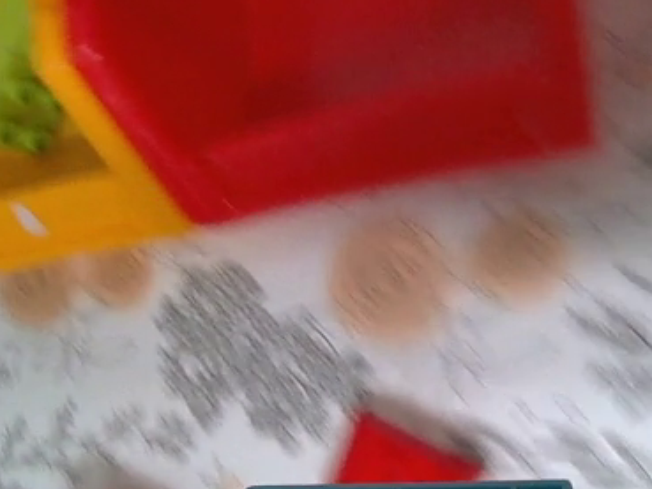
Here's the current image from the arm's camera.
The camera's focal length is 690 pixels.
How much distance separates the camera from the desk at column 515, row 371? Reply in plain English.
The estimated depth of the desk at column 515, row 371 from the camera is 8.1 inches.
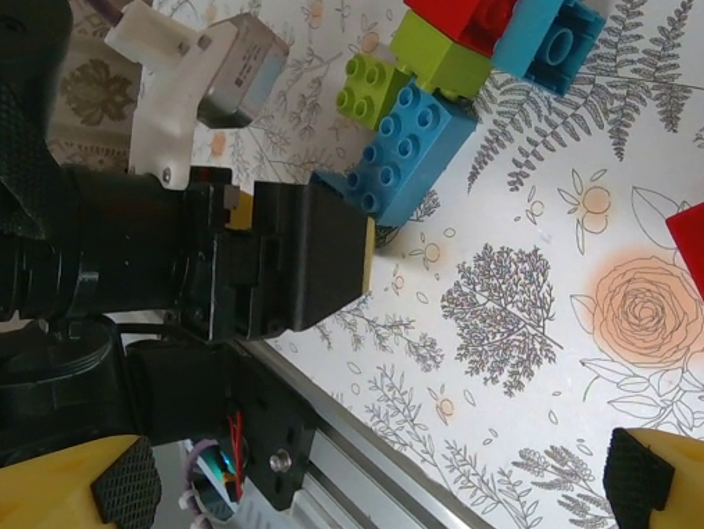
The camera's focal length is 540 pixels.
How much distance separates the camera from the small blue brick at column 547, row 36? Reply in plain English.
The estimated depth of the small blue brick at column 547, row 36 from the camera is 7.4 inches.
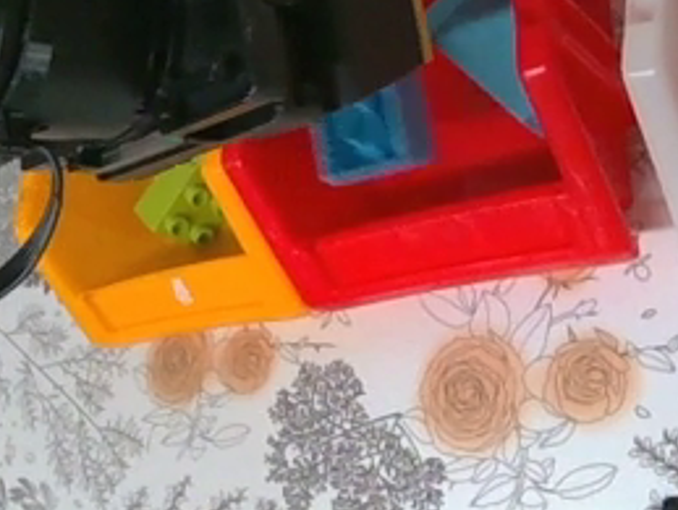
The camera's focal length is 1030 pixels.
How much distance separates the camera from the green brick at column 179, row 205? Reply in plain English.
The estimated depth of the green brick at column 179, row 205 from the camera is 17.0 inches.
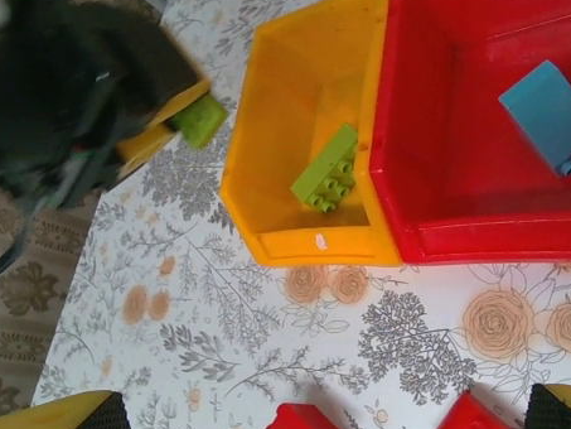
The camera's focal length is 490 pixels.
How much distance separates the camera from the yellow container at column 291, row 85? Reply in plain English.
The estimated depth of the yellow container at column 291, row 85 from the camera is 15.5 inches.
